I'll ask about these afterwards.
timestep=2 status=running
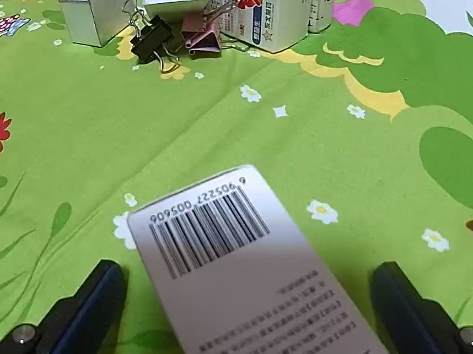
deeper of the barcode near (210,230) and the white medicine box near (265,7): the white medicine box
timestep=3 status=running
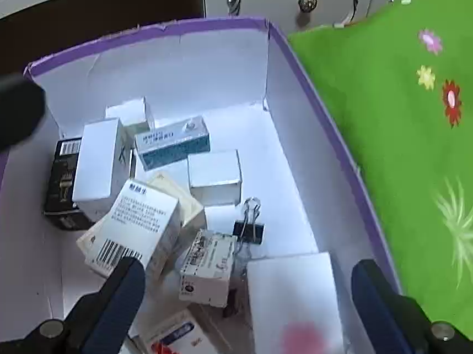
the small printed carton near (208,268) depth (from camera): 22.3 cm
